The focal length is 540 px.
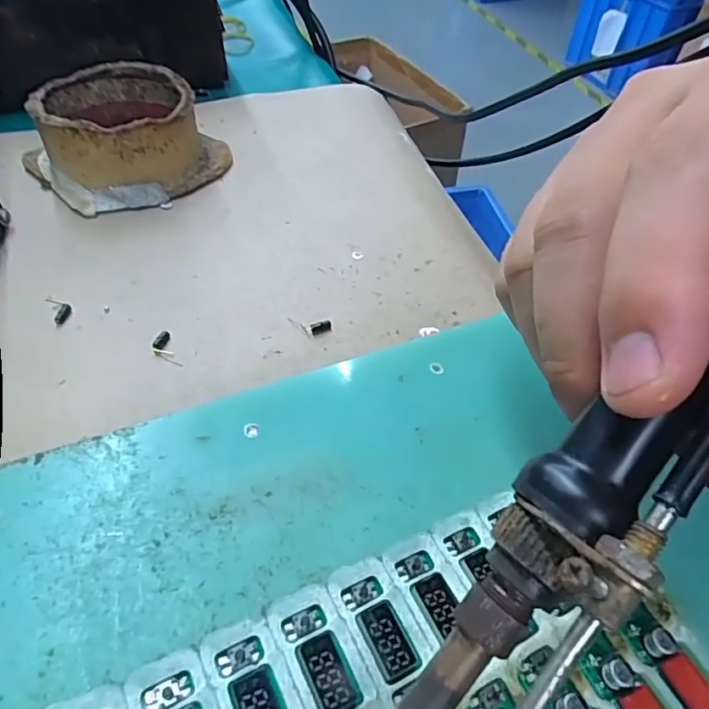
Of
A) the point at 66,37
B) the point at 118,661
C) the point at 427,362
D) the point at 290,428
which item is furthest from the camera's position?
the point at 66,37

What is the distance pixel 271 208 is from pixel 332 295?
0.254 ft

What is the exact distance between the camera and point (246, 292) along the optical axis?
0.857 feet

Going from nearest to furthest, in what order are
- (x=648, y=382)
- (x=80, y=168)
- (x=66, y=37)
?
(x=648, y=382), (x=80, y=168), (x=66, y=37)

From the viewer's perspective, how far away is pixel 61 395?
0.220 metres

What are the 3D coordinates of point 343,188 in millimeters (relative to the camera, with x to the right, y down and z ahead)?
(-6, -95, 312)

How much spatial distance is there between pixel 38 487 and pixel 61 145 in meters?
0.207

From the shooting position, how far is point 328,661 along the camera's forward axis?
0.422 ft

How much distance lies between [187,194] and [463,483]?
9.02 inches

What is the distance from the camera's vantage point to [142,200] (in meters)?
0.296

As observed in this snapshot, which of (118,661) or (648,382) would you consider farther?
(118,661)

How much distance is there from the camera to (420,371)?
0.194 m

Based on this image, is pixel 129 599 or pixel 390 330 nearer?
pixel 129 599

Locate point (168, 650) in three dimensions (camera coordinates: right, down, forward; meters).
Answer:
(-0.043, 0.068, 0.124)

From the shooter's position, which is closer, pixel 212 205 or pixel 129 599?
pixel 129 599

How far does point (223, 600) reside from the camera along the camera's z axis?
133 mm

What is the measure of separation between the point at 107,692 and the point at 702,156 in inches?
6.34

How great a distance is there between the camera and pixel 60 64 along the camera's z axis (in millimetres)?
346

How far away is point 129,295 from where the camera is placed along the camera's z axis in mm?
257

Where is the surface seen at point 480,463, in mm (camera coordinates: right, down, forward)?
(40, 35, 173)

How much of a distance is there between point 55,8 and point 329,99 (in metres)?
0.174

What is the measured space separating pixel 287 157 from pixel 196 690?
28.6 cm

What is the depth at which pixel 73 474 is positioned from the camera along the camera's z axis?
0.483 feet
